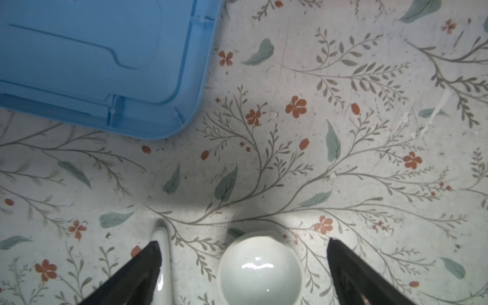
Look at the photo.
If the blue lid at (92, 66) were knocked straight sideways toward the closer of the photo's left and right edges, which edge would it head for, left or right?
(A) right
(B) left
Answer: B
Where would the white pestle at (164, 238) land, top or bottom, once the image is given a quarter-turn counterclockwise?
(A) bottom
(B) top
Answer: A
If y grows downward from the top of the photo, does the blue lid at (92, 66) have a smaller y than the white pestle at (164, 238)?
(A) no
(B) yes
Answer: B
